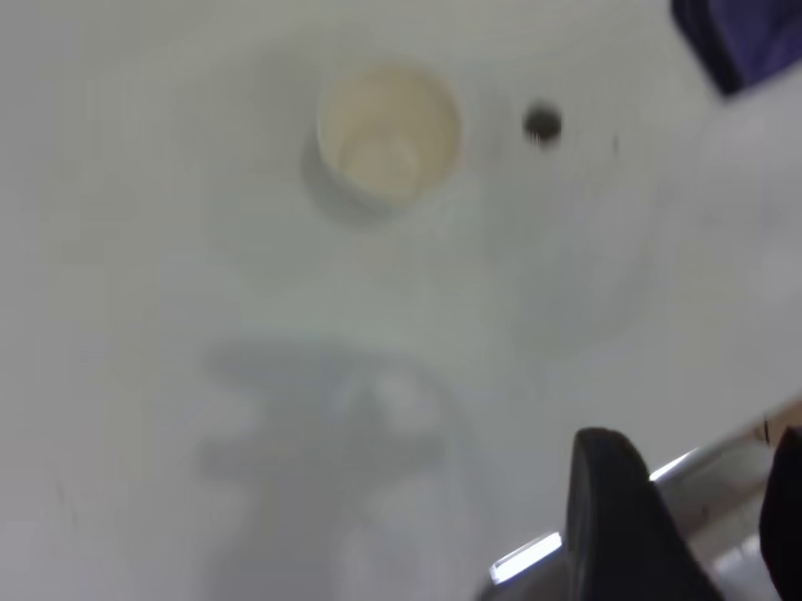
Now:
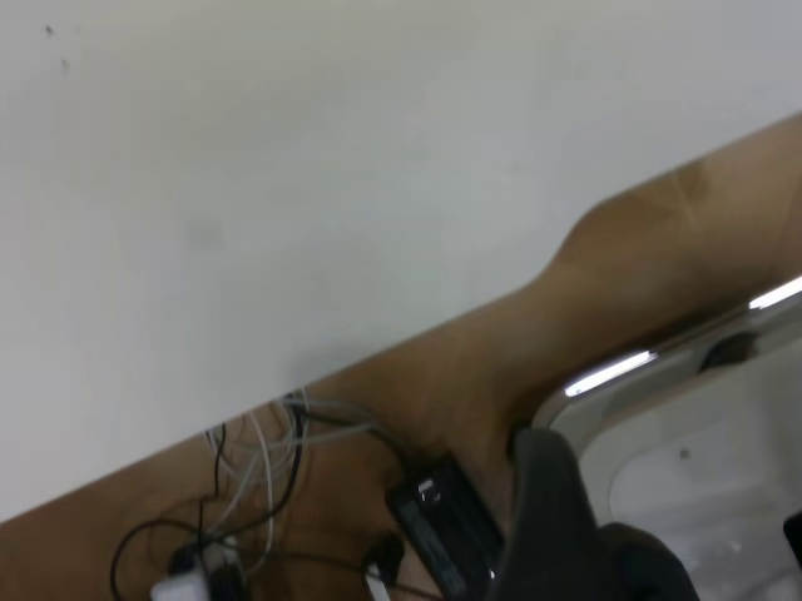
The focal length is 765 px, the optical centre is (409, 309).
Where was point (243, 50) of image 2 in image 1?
[215, 496]
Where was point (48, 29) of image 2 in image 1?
[56, 498]
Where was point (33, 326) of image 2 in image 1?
out of view
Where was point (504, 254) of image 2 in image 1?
out of view
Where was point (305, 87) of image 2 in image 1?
[265, 519]
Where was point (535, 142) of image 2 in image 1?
[444, 540]
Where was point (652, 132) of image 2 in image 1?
[528, 523]
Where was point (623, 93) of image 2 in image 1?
[504, 497]
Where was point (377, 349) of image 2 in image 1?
out of view
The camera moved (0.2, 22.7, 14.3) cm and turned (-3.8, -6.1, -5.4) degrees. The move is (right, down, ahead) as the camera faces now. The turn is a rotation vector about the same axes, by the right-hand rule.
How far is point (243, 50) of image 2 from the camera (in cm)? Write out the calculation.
Same point in image 1: (215, 496)
Lens distortion: small
Corrected for the turn = (215, 496) rotated by (3.8, 6.1, 5.4) degrees = (288, 425)
Shift in y = 425 − 50 = 375 px
Pixels from centre = 425 − 309 = 116 px
Depth = (focal length × move down − pixels from centre × move ahead) ÷ shift = (765 × 22.7 − 116 × 14.3) ÷ 375 = (17365.5 − 1658.8) ÷ 375 = 15706.7 ÷ 375 = 41.9 cm
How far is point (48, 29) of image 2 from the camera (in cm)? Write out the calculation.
Same point in image 1: (56, 498)
Lens distortion: small
Corrected for the turn = (56, 498) rotated by (3.8, 6.1, 5.4) degrees = (141, 410)
Shift in y = 410 − 29 = 381 px
Pixels from centre = 410 − 309 = 101 px
Depth = (focal length × move down − pixels from centre × move ahead) ÷ shift = (765 × 22.7 − 101 × 14.3) ÷ 381 = (17365.5 − 1444.3) ÷ 381 = 15921.2 ÷ 381 = 41.8 cm
